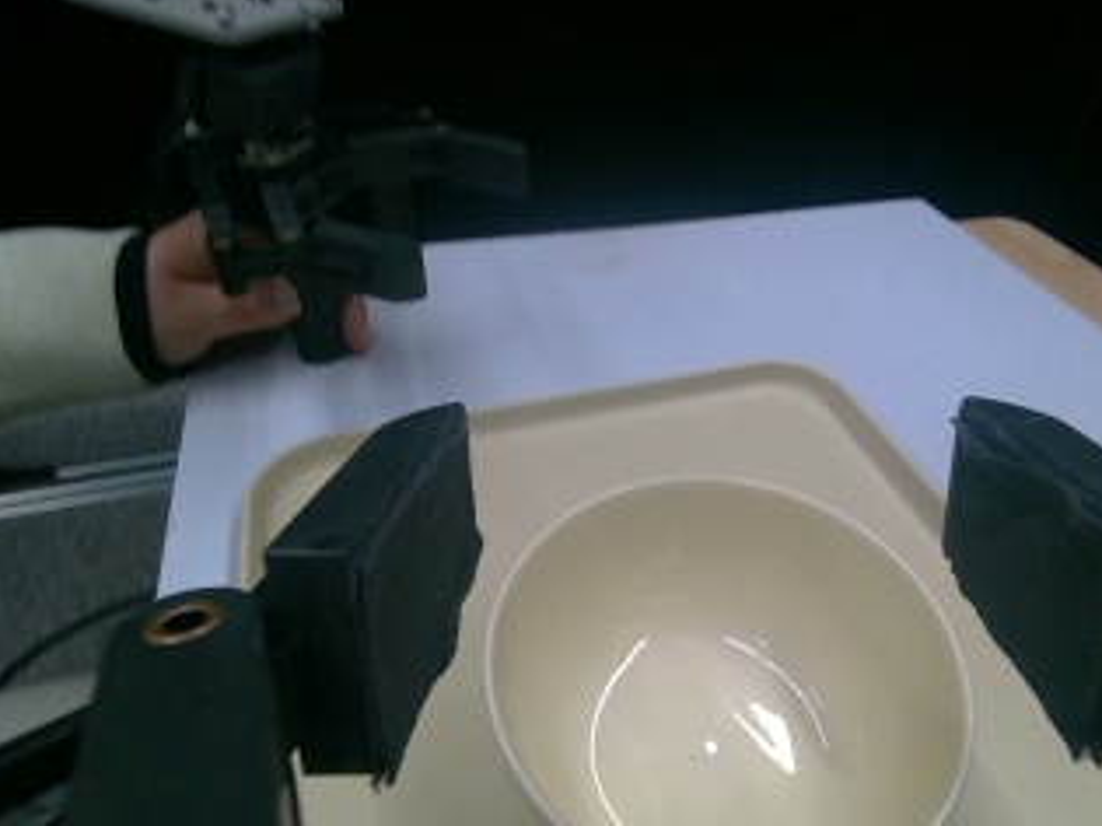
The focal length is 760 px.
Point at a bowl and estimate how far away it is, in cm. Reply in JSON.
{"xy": [725, 673], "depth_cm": 25.7}
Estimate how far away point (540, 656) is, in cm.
22.1
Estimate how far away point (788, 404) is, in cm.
37.6
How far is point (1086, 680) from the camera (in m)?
0.07
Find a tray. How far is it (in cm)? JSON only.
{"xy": [757, 421], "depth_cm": 36.4}
